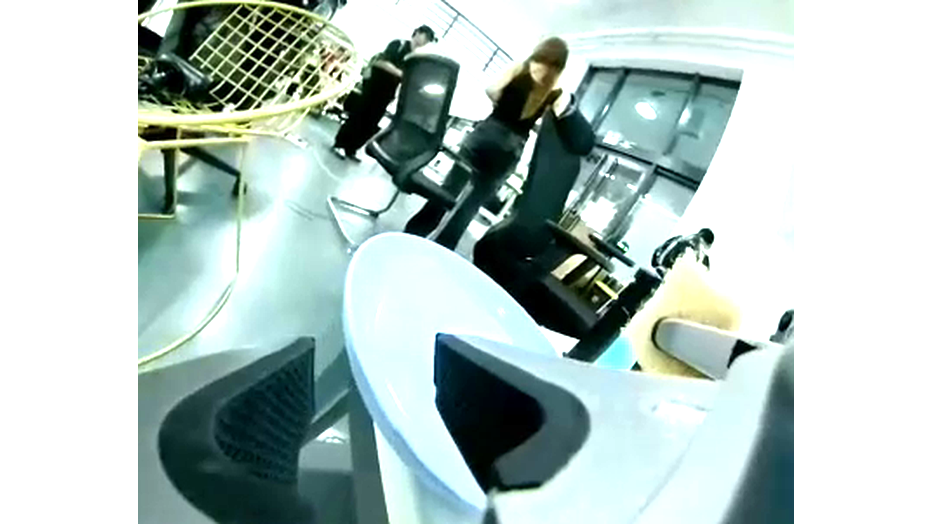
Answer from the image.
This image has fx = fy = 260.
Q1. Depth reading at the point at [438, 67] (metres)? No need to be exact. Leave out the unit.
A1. 0.9

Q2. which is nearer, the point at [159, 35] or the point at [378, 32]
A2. point at [159, 35]

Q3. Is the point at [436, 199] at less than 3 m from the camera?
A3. yes

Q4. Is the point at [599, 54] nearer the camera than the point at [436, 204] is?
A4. no

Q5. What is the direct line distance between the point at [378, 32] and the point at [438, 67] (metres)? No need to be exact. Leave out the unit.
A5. 4.7

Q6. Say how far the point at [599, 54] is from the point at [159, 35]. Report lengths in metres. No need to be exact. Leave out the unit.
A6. 6.4

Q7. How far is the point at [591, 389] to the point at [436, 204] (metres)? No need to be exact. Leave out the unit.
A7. 1.3

